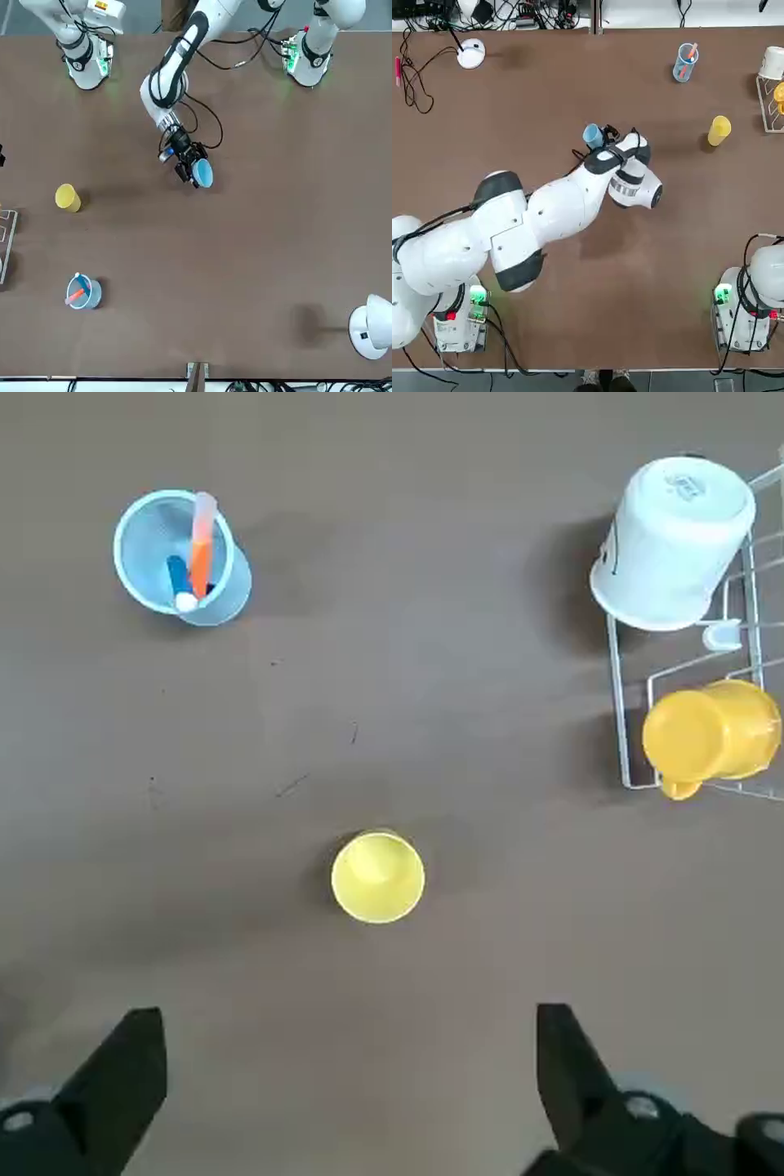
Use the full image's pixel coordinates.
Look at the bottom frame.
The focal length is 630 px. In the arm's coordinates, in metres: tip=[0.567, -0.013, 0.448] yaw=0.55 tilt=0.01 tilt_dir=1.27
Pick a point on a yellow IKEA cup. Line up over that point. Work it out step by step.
Yellow IKEA cup: at (378, 877)
Going straight down, the gripper lands at: (379, 794)
Error right in the image ≈ -0.002 m
Error up in the image ≈ -0.072 m
Image right, in the arm's axes = (cos(yaw), sin(yaw)) = (cos(0.55), sin(0.55)) = (0.853, 0.523)
Image up, in the arm's axes = (-sin(yaw), cos(yaw)) = (-0.523, 0.853)
Move = error right × image right + error up × image up = -0.002 × (0.853, 0.523) + (-0.072) × (-0.523, 0.853) = (0.036, -0.062) m
Goal = tip + move = (0.567, -0.013) + (0.036, -0.062) = (0.603, -0.075) m
Length of the move = √(0.036² + (-0.062)²) = 0.072 m
Lined up already (within 0.02 m)? 0.072 ≥ 0.02, so no
